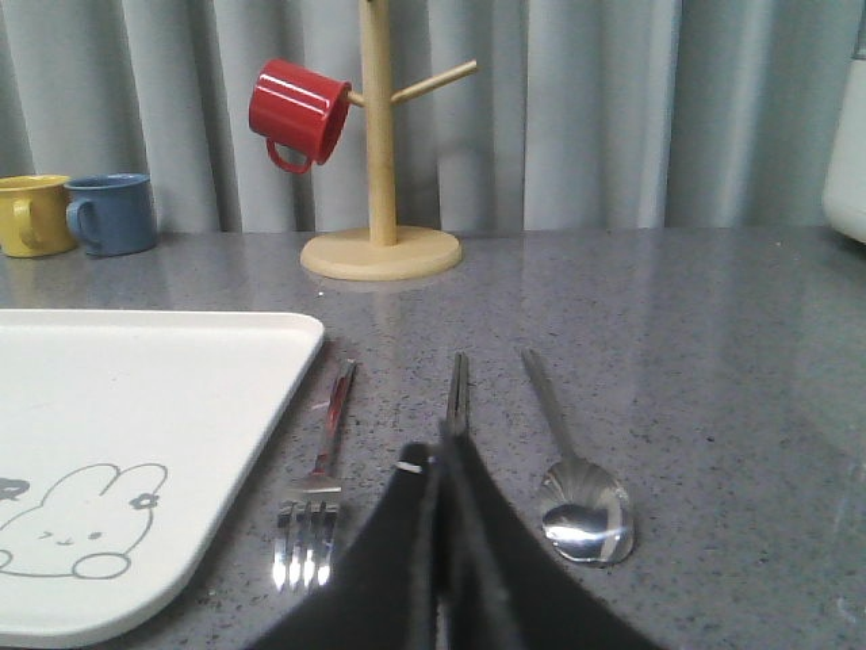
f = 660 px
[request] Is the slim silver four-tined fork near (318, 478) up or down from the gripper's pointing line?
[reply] down
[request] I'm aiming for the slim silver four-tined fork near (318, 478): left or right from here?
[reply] left
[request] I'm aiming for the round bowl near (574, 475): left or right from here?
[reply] right
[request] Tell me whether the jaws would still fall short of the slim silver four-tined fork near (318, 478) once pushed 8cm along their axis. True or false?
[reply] True
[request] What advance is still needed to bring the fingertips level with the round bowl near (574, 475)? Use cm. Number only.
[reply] 14.4
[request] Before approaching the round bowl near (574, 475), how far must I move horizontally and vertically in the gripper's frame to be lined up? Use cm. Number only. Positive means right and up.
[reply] 5.8, -9.5
